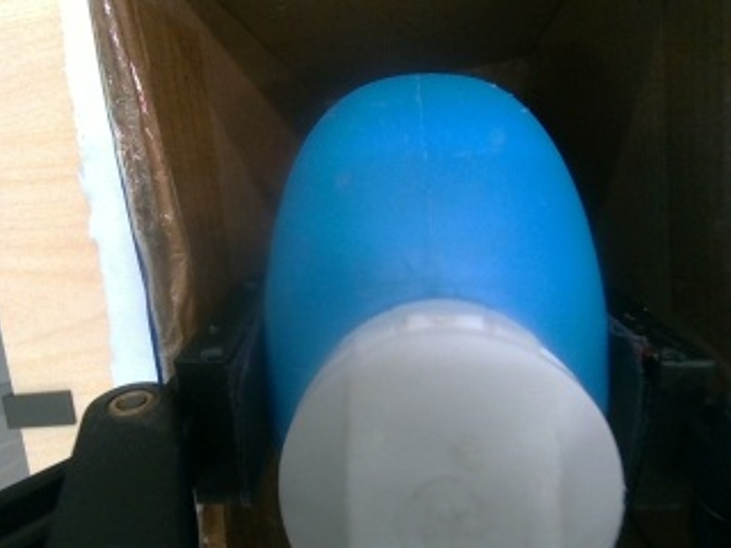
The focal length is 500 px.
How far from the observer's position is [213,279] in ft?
0.28

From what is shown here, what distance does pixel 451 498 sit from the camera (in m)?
0.05

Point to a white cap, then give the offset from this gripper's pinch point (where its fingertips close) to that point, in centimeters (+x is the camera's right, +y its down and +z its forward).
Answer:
[451, 434], offset (-0.1, 1.0, -6.0)

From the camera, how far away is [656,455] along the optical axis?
7.3 centimetres

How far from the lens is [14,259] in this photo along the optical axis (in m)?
0.29

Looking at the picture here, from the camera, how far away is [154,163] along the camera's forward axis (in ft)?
0.28

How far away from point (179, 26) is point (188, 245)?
0.143 ft

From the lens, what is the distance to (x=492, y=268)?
0.227 feet

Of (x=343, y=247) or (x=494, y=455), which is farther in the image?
(x=343, y=247)

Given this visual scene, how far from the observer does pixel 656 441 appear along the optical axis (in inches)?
2.85

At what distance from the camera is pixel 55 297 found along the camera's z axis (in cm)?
28.6

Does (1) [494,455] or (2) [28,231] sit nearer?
(1) [494,455]

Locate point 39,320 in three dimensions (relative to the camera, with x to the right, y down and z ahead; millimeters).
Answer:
(-190, 27, 290)

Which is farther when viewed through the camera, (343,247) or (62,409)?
(62,409)

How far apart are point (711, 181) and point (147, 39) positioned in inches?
4.01

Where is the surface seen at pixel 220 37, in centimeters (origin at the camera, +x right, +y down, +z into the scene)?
(-3.4, -5.6, 11.7)

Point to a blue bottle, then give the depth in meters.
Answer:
(435, 215), 0.071 meters

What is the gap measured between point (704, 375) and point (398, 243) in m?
0.05

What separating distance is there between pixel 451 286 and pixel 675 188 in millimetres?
63
